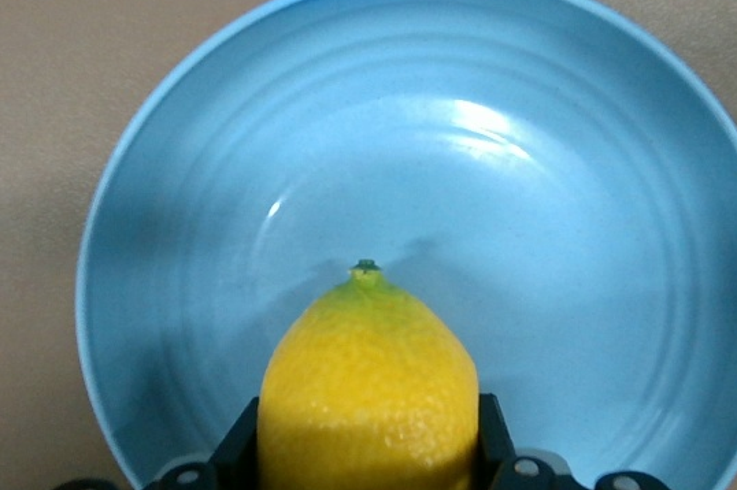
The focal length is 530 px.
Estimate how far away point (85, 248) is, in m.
0.15
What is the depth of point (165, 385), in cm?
16.9
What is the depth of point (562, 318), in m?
0.17
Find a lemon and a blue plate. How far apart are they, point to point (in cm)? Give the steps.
Lemon: pixel (367, 422), depth ≈ 11.7 cm
Blue plate: pixel (467, 127), depth ≈ 16.0 cm
Gap in the image plane ≈ 7.8 cm
Depth gap = 16.0 − 11.7 = 4.3 cm
Straight-line distance = √(gap in the image plane² + depth gap²) = √(7.8² + 4.3²) = 8.9 cm
